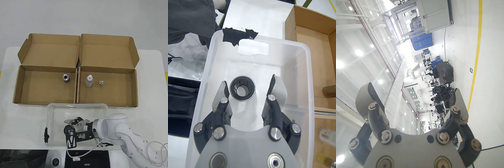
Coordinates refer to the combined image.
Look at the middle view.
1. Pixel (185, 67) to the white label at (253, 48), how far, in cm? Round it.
Roughly 47 cm in a straight line.
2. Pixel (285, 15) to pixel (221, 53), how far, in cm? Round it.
Roughly 32 cm in a straight line.
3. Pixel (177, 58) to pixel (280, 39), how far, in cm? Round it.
Roughly 60 cm in a straight line.
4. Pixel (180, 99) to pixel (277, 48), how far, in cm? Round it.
Roughly 61 cm in a straight line.
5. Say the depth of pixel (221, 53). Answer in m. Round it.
The camera is 0.21 m from pixel (221, 53).
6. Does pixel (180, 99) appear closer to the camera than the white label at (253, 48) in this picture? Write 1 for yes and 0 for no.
0
